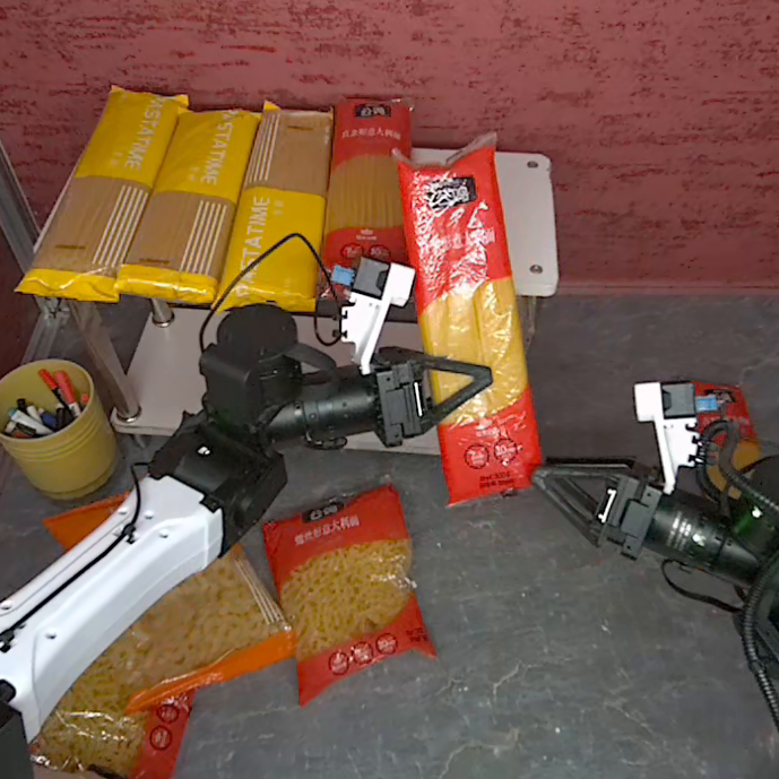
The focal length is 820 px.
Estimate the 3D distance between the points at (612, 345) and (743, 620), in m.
0.628
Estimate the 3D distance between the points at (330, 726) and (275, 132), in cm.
61.9
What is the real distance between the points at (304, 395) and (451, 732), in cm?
42.6
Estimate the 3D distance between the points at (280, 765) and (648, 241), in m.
0.842
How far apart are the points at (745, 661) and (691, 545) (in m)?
0.092
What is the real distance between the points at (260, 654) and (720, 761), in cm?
48.3
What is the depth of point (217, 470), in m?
0.587
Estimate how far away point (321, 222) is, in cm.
79.2
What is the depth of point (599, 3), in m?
0.916
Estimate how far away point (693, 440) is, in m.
0.670
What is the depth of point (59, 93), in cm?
100.7
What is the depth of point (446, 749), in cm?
82.3
